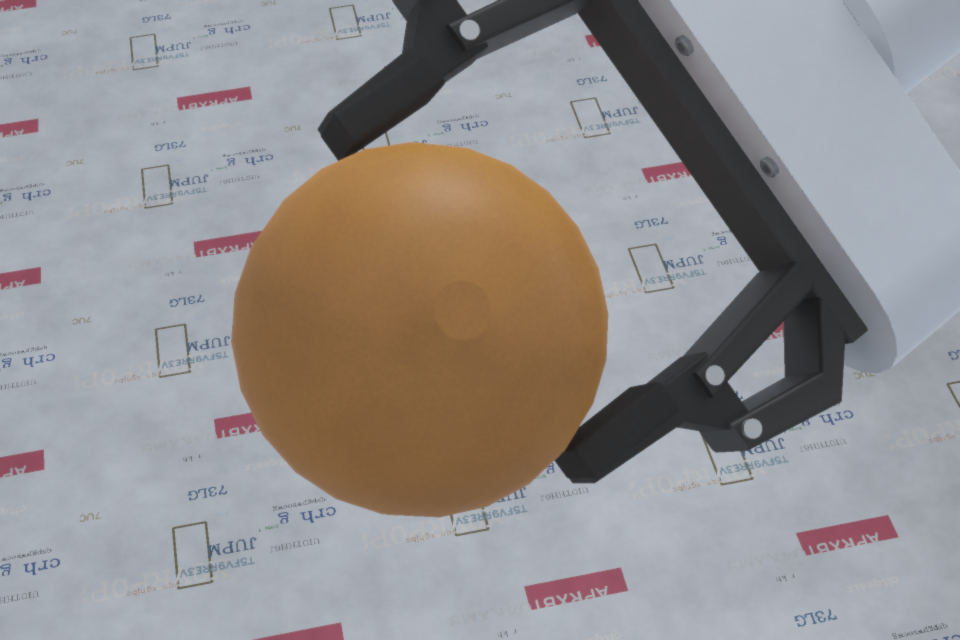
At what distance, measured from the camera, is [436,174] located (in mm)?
306

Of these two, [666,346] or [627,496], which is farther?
[666,346]

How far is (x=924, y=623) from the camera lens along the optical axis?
4.190 ft

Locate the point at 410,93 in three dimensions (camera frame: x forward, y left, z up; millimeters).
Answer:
(330, 15, 50)

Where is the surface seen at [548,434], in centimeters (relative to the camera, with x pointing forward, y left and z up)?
(30.9, -1.4, -2.4)

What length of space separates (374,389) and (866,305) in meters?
0.124

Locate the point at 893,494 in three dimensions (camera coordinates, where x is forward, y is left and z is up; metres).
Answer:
(1.368, -0.378, -0.159)

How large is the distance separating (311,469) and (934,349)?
1.269 m

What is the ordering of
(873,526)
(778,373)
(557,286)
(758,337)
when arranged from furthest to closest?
1. (778,373)
2. (873,526)
3. (758,337)
4. (557,286)

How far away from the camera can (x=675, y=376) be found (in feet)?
1.119

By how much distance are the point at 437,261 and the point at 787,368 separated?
112mm

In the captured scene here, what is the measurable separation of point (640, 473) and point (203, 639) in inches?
16.61

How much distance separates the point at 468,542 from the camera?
1.345 m

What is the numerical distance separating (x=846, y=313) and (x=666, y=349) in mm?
1145

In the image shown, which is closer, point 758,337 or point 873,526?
point 758,337

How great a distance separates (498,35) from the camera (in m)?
0.337

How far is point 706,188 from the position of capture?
0.364 meters

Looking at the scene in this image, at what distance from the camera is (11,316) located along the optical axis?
5.073 feet

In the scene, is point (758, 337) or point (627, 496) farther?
point (627, 496)

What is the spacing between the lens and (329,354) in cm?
29.3

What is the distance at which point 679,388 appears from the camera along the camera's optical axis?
34.1 cm

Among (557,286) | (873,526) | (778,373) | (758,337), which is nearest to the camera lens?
(557,286)

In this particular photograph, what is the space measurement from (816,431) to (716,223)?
29.2 cm
